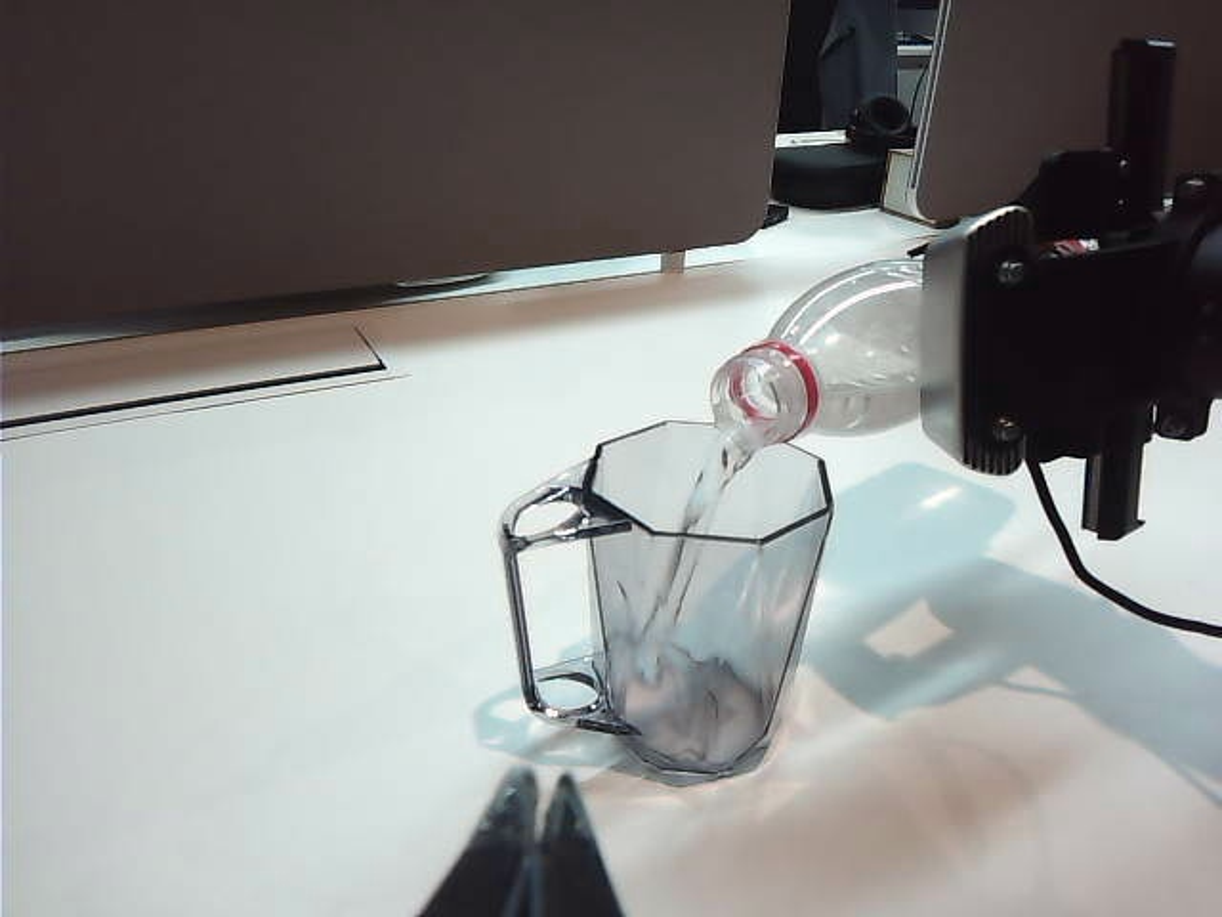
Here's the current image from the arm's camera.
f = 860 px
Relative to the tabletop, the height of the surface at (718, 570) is 9.0 cm.
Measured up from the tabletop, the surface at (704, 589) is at 8.2 cm.
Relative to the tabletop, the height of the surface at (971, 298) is 16.3 cm.
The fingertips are 16.2 cm off the tabletop.
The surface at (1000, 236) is 18.0 cm above the tabletop.
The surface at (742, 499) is 8.1 cm above the tabletop.
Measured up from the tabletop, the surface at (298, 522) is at 0.0 cm.
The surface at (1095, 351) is 14.6 cm above the tabletop.
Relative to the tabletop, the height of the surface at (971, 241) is 17.9 cm.
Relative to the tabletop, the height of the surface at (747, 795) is 0.0 cm.
